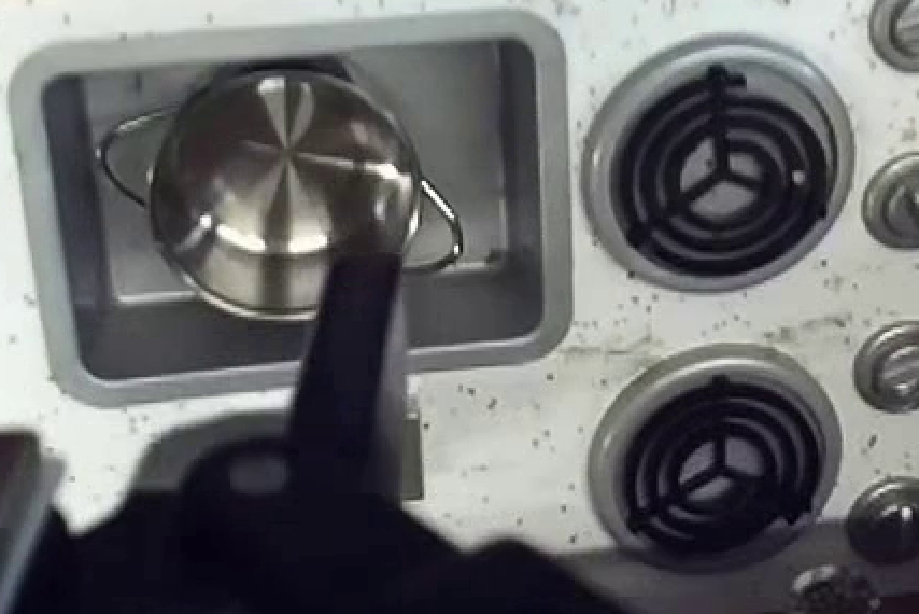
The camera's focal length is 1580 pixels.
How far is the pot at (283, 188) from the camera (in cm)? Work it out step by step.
Real size ~ 13.2 cm
Edges: (162, 253), (407, 136)
Apparent size = sqrt((407 - 162)**2 + (253 - 136)**2) = 272 px
Distance from the camera = focal length * real size / apparent size = 1580 * 13.2 / 272 = 76.7 cm
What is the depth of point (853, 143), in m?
0.775
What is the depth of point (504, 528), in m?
0.097
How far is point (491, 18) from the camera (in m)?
0.735
